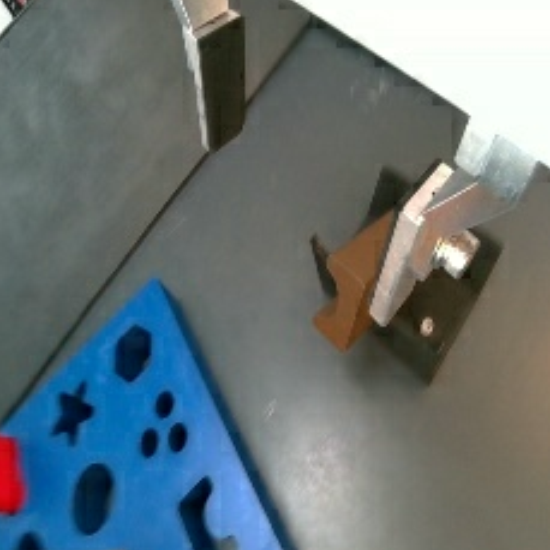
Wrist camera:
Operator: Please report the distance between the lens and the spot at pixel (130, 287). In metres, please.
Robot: 0.443 metres
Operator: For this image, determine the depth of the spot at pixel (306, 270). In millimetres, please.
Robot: 394 millimetres
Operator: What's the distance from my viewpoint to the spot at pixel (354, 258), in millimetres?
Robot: 245 millimetres
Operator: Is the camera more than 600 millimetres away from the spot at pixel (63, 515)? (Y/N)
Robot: N
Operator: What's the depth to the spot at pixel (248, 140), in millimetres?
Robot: 474 millimetres
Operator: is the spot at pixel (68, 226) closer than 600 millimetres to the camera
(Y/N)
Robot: Y
